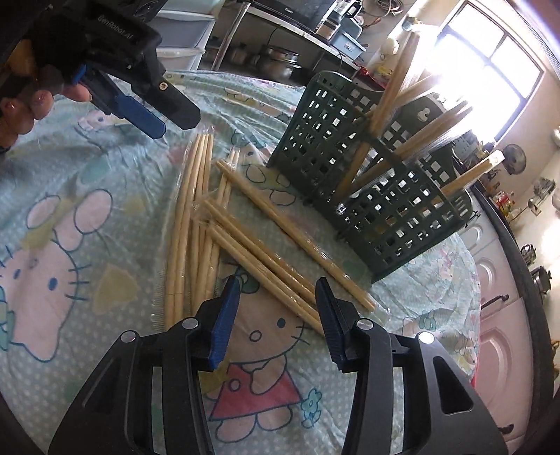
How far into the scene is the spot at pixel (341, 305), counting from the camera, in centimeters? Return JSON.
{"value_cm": 9.0}
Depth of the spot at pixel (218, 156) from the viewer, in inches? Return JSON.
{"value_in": 7.7}
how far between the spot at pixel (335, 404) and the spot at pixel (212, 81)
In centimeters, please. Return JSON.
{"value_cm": 45.8}
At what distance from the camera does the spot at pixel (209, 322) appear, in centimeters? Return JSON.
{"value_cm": 7.7}
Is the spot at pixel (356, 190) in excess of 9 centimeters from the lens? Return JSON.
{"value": true}
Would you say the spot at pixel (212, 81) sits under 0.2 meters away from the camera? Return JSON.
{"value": false}
